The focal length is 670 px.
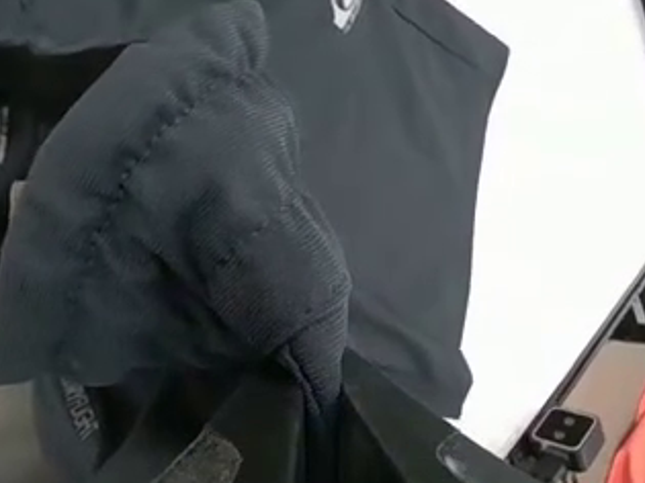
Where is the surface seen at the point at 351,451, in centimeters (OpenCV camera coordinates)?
(0.3, 2.6, 8.2)

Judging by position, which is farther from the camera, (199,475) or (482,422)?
(482,422)

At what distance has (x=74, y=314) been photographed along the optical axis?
4.44 inches

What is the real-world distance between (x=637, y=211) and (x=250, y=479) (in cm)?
78.5

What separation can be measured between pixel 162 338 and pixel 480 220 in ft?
1.622

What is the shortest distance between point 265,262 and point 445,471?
4.5 cm

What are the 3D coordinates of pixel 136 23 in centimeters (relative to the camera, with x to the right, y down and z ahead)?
(-10.2, -11.9, 35.7)

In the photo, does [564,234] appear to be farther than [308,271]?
Yes

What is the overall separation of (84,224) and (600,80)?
0.710m

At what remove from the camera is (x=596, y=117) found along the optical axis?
2.329 ft

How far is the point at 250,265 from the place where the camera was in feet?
0.330

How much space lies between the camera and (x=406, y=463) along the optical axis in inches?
2.66

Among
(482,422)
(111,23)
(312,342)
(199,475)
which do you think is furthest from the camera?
(482,422)

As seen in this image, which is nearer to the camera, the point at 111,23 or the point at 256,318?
the point at 256,318

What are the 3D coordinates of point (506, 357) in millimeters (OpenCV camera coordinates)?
(160, 102, 598)

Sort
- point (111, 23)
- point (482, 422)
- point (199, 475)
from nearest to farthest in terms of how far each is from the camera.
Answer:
point (199, 475)
point (111, 23)
point (482, 422)

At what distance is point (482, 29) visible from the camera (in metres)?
0.574

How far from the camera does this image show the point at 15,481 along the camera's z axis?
306 millimetres

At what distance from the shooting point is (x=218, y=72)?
0.110 metres

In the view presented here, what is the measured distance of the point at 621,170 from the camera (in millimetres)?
742

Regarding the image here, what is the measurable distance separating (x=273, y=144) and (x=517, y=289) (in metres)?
0.536

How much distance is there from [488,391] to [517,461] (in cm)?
7.1

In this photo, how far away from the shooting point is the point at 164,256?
10.6cm
